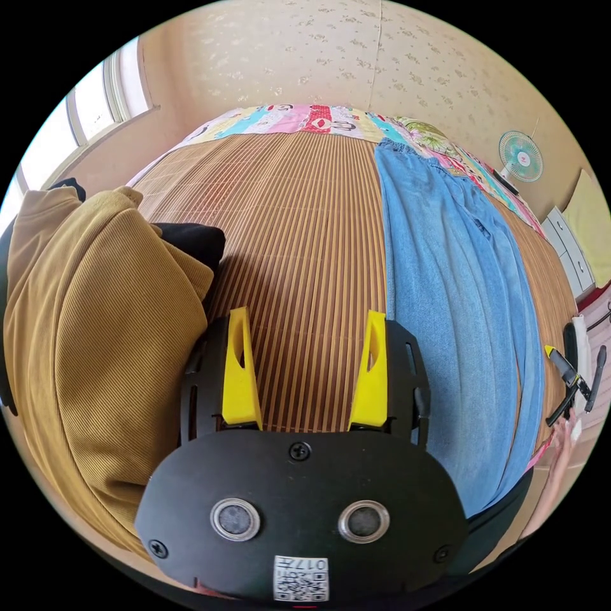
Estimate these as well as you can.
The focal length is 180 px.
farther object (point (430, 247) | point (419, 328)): point (430, 247)
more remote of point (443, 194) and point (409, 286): point (443, 194)
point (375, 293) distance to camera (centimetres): 20
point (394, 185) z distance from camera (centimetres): 28
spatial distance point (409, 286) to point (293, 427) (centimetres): 21
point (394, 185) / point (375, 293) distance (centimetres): 26
